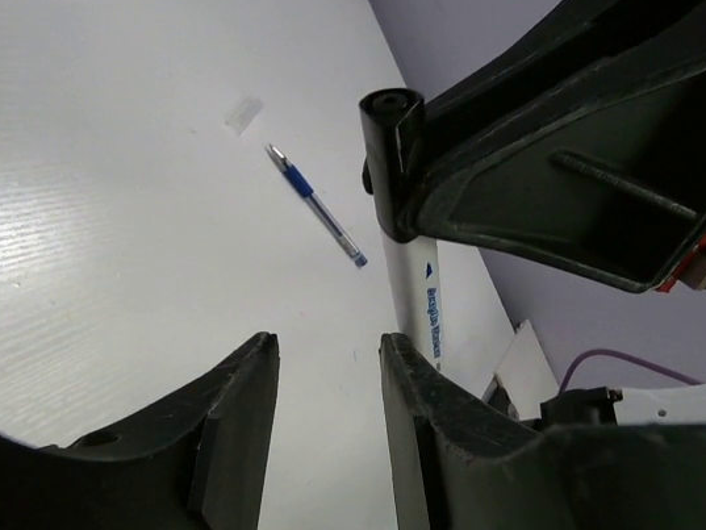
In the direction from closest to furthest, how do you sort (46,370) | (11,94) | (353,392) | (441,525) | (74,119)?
(441,525) < (46,370) < (11,94) < (74,119) < (353,392)

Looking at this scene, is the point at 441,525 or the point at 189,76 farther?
the point at 189,76

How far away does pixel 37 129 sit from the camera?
273mm

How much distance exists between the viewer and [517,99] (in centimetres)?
12.0

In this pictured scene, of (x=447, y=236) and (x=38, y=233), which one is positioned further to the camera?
(x=38, y=233)

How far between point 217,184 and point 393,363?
11.13 inches

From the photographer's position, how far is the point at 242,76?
432 mm

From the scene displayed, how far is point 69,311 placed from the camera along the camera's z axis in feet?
0.83

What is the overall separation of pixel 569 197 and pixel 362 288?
0.35m

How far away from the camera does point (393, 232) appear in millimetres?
107

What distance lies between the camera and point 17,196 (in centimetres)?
25.3

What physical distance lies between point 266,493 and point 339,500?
69 mm

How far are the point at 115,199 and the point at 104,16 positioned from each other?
0.436 ft

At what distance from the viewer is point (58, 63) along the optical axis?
29.8 cm

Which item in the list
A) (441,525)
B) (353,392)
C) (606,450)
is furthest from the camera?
(353,392)

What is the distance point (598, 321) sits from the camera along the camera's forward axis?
74.5 centimetres

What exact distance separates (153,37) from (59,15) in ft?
0.22

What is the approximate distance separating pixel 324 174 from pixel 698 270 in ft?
1.23

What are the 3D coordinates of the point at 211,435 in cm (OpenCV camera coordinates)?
(-2.2, 2.7, 7.9)

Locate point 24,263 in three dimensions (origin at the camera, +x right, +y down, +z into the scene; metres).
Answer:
(-0.159, -0.001, 0.245)

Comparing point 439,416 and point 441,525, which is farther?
point 439,416

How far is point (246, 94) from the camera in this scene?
1.407 feet

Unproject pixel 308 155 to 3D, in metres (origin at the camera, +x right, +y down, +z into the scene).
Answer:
(-0.041, -0.098, 0.469)
